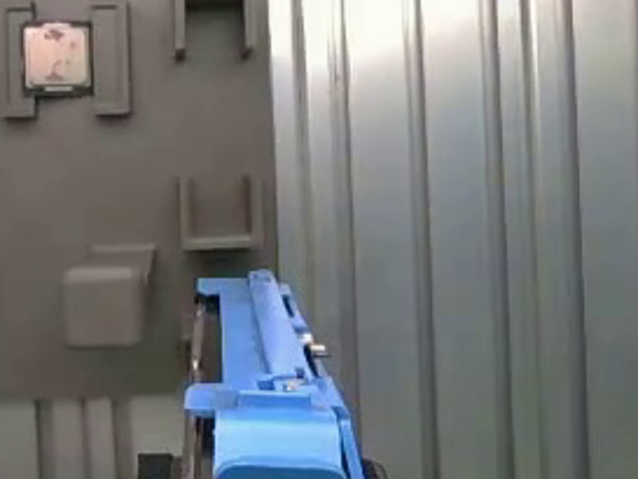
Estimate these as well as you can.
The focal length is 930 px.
If I'm looking through this camera, how far away is the surface at (330, 85)?
A: 478 mm
B: 789 mm
-> A: 478 mm
Report the depth value at the grey fixture plate located at (143, 155).
A: 1729 mm
B: 459 mm
C: 891 mm
-> B: 459 mm
Give me the depth of the small square chip located at (57, 54).
A: 234 mm
B: 125 mm
C: 439 mm
-> C: 439 mm
Check whether the distance from the camera to the ribbed metal worktop located at (632, 220) exceeds 1000 mm.
A: No
B: Yes
-> A: No
